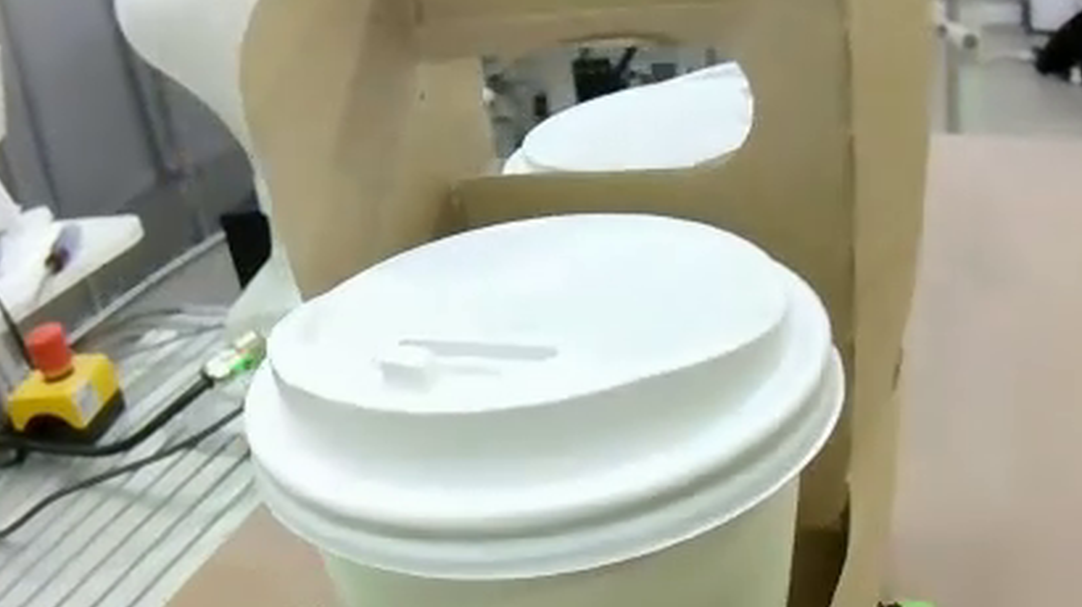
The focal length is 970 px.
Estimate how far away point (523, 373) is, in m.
0.115
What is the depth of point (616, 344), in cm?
11.8
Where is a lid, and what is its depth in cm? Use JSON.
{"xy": [534, 397], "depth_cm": 10.9}
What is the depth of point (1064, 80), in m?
4.001
